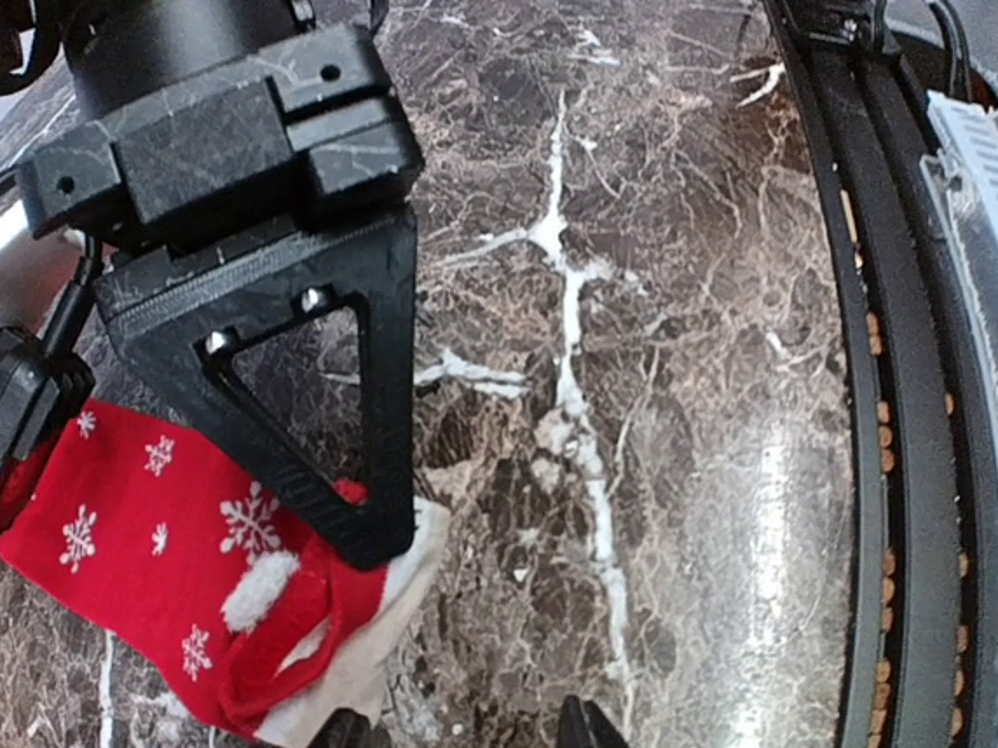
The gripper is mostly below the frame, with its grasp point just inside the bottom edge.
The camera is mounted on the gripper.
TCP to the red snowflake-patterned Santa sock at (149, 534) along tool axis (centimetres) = 9.0
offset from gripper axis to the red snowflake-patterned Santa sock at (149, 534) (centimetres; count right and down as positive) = (-10.5, 2.8)
